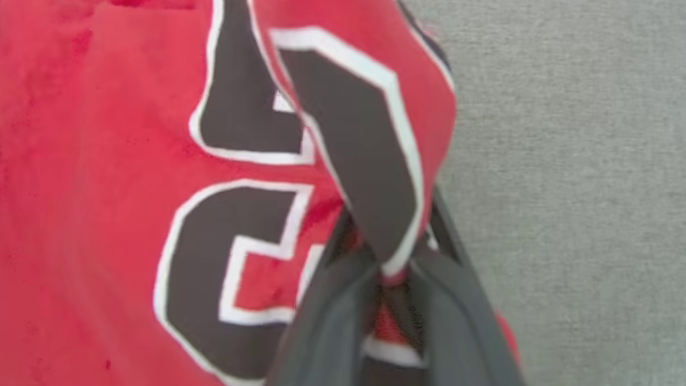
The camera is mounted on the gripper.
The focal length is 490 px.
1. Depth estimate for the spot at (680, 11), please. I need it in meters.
0.224
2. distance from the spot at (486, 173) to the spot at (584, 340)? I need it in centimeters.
8.2
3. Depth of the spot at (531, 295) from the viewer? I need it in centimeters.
20.2
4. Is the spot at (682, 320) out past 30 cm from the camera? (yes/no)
No
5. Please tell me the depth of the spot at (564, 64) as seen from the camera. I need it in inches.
8.5
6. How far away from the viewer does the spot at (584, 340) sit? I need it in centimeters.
20.1
